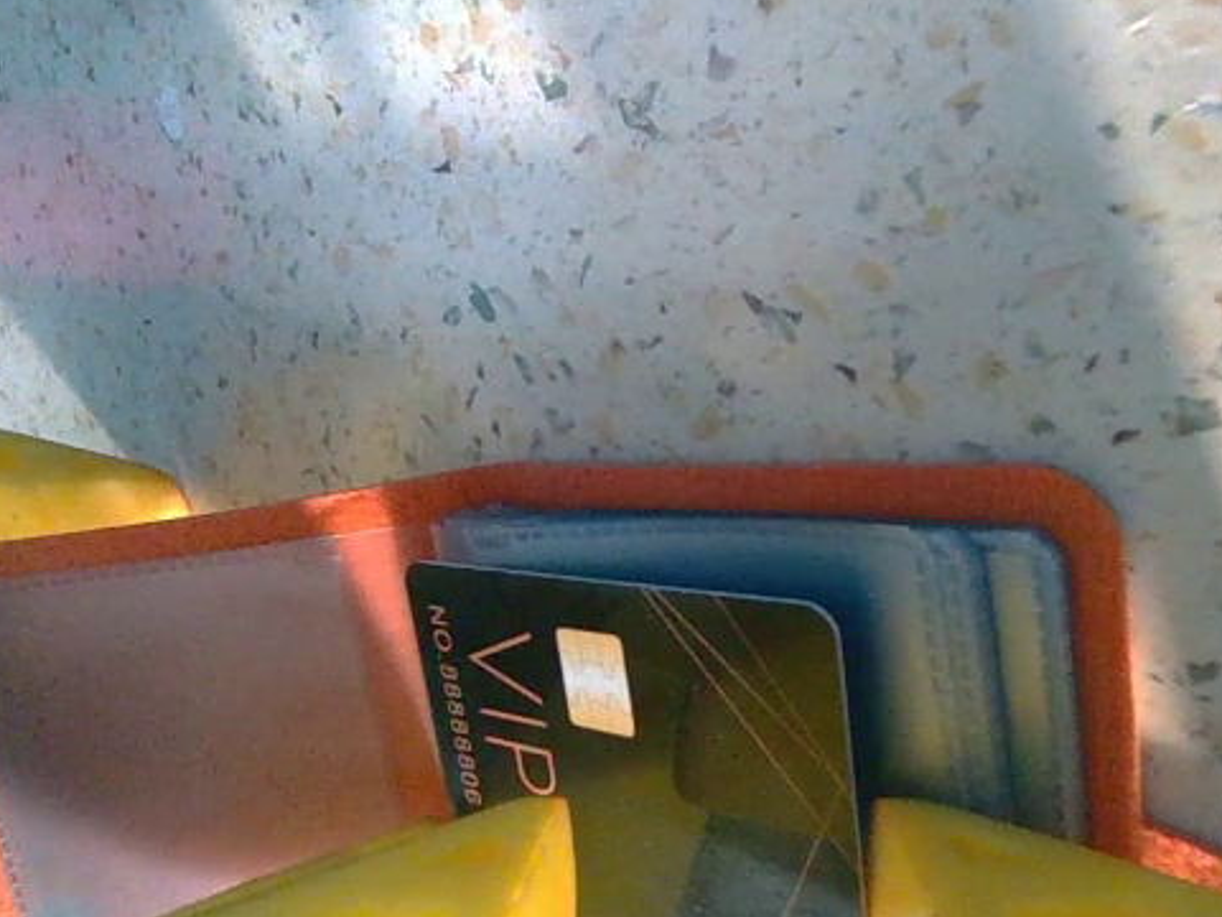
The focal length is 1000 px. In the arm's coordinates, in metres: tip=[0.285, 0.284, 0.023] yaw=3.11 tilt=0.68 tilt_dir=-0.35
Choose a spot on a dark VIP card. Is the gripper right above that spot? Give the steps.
Dark VIP card: pixel (681, 711)
Where the gripper would land: (734, 840)
Offset right in the image ≈ -0.005 m
Offset up in the image ≈ 0.012 m
Image right, in the arm's axes = (cos(yaw), sin(yaw)) = (cos(3.11), sin(3.11)) = (-1.000, 0.032)
Image up, in the arm's axes = (-sin(yaw), cos(yaw)) = (-0.032, -1.000)
Move = offset right × image right + offset up × image up = -0.005 × (-1.000, 0.032) + 0.012 × (-0.032, -1.000) = (0.005, -0.012) m
New position = tip + move = (0.285, 0.284) + (0.005, -0.012) = (0.290, 0.272) m
Length of the move = √(0.005² + (-0.012)²) = 0.013 m
Lined up (within 0.02 m)? 0.013 < 0.02, so yes
